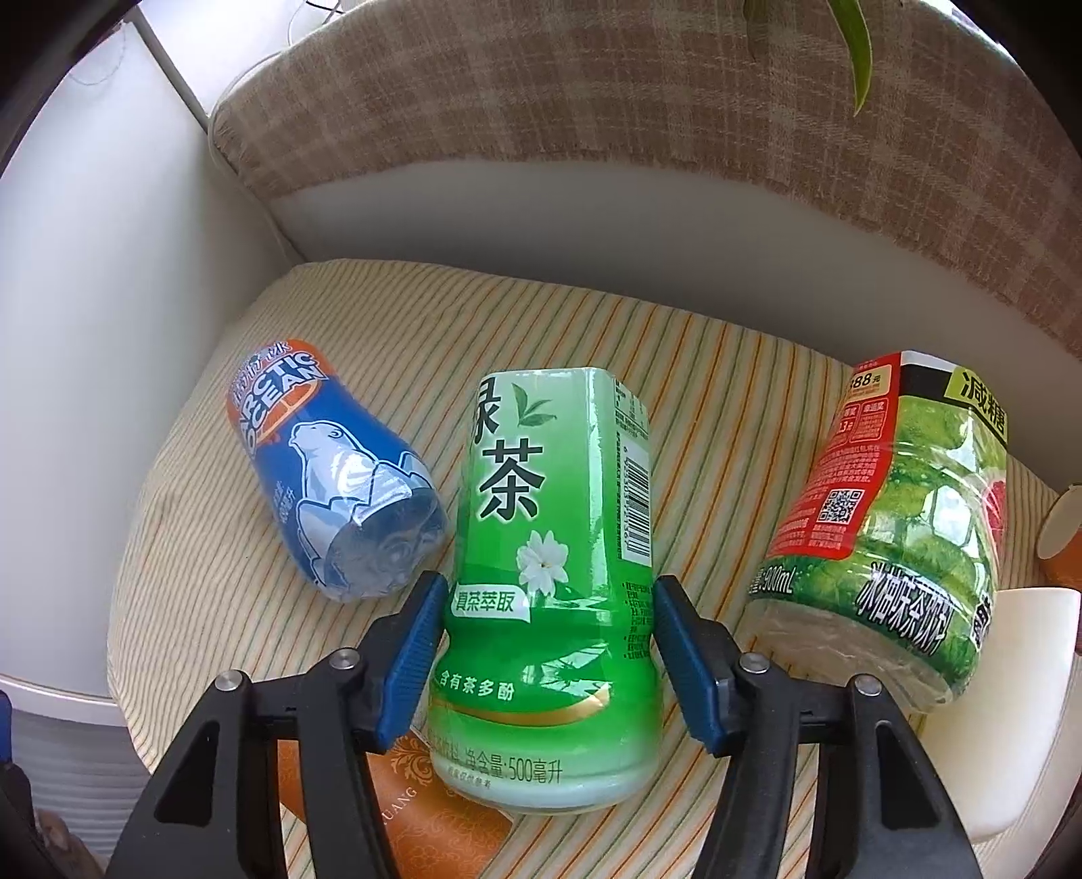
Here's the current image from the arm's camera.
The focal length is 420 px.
Would the green tea cup at 548,575 go between two walls 10 centimetres apart? Yes or no? Answer: yes
Say which is nearer to the lens: the striped cloth at 730,379 or the blue Arctic Ocean cup at 337,481. Answer: blue Arctic Ocean cup
Tell me the distance between the camera and the larger green-and-red cup at 899,528. Answer in centimeters. Roughly is fine. Just the number. Answer: 7
